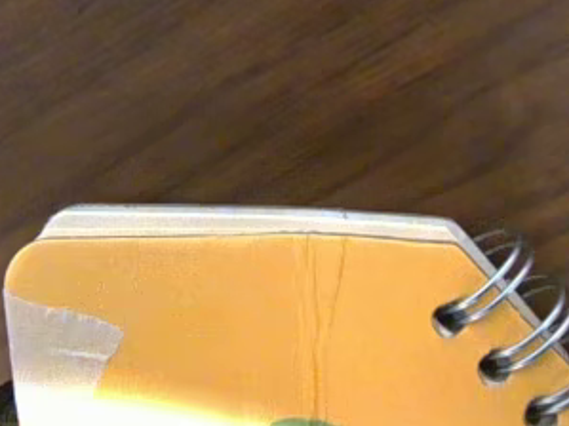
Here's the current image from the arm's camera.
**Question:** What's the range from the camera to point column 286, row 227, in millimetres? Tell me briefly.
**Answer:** Point column 286, row 227 lies at roughly 80 mm from the camera.

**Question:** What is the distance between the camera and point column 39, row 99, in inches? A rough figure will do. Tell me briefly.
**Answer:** In this image, the depth of point column 39, row 99 is roughly 4 in.

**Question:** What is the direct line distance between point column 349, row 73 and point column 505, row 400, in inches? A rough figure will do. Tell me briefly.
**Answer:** From point column 349, row 73 to point column 505, row 400 it is 2 in.

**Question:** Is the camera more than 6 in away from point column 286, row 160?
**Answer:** No

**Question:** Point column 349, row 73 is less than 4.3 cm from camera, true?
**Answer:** No

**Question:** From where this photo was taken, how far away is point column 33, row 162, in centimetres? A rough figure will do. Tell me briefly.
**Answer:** Point column 33, row 162 lies at roughly 9 cm from the camera.

